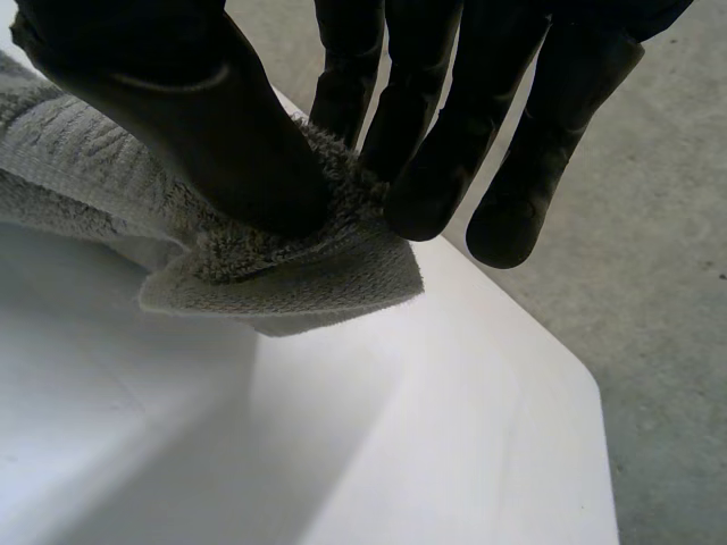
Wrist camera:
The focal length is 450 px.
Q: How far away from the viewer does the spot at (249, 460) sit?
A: About 23.7 cm from the camera.
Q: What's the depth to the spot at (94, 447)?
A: Looks like 20.0 cm.
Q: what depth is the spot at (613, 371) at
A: Its depth is about 65.6 cm.
